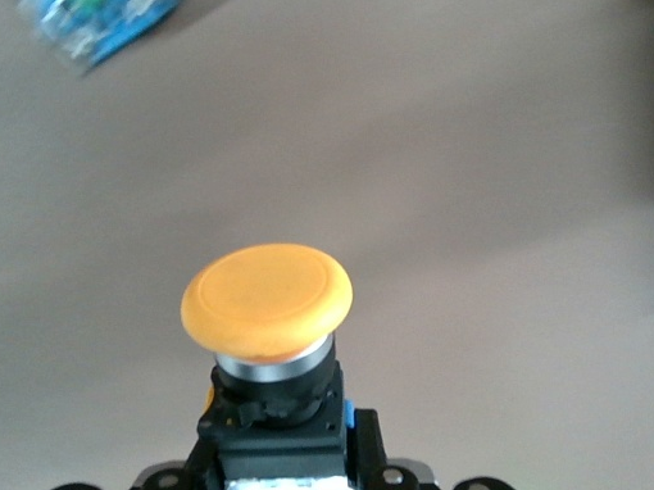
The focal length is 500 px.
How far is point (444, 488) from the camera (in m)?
0.345
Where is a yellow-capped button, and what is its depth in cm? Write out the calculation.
Location: (266, 300)
Edges: (182, 303), (350, 303)
Size in the image = 350 - 182 = 168 px
Physical size: about 3.6 cm
Depth = focal length * physical size / size in the image = 500 * 3.6 / 168 = 10.7 cm
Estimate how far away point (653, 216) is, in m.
0.225
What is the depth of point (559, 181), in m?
0.213
